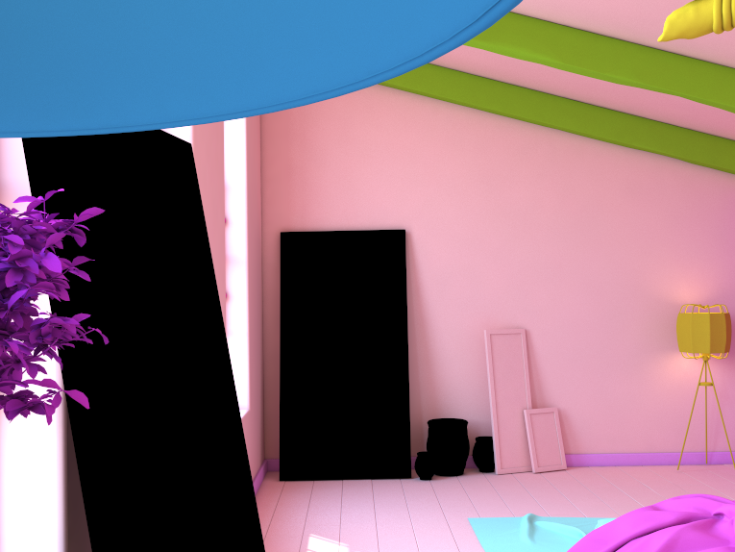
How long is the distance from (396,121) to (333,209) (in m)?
1.00

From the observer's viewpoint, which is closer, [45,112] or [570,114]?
[45,112]

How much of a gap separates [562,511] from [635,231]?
9.56 feet

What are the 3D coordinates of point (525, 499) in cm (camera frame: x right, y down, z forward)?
(122, 174, 662)

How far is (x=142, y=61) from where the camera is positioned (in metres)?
0.46

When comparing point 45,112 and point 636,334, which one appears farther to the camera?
point 636,334

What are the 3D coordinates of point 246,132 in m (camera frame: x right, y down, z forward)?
(-0.97, -1.15, 6.85)

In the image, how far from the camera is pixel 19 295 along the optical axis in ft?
3.04

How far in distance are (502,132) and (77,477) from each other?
6.11 metres

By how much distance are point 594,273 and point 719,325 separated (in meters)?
1.16

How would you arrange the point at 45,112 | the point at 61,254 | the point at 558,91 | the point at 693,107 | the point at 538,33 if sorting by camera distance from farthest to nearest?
the point at 558,91
the point at 693,107
the point at 538,33
the point at 61,254
the point at 45,112

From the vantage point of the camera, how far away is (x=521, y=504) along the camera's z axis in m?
6.47

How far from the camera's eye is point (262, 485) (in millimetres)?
7235

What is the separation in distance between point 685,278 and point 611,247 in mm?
744

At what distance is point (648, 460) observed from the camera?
7.86 metres

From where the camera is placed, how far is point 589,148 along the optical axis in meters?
7.94

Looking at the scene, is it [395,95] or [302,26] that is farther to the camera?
[395,95]

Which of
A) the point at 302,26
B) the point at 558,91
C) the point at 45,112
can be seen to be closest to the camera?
the point at 302,26

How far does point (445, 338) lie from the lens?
7.88m

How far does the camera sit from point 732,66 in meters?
6.07

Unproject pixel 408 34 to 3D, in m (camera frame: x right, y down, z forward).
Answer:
(0.02, -0.10, 0.34)

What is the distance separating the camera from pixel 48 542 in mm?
2425

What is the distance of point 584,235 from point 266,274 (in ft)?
9.73
